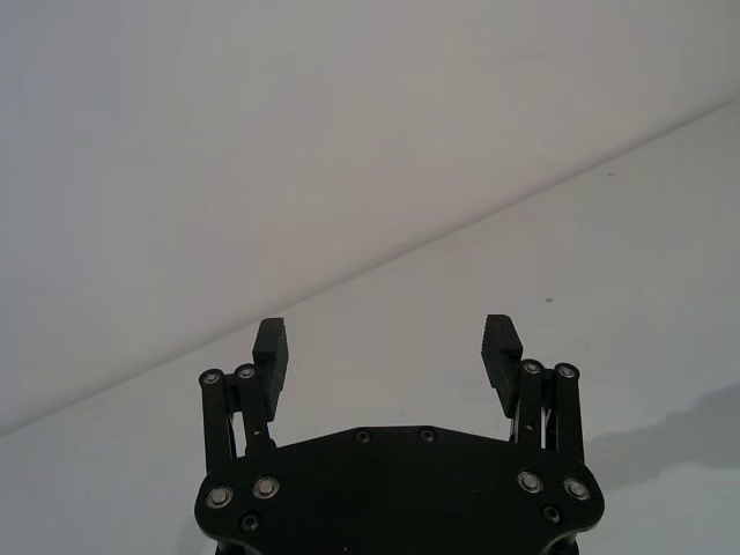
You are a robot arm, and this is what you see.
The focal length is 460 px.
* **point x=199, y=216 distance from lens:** 359 mm
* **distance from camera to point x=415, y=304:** 387 mm
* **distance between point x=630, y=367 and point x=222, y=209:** 317 mm
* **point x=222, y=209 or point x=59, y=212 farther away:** point x=222, y=209
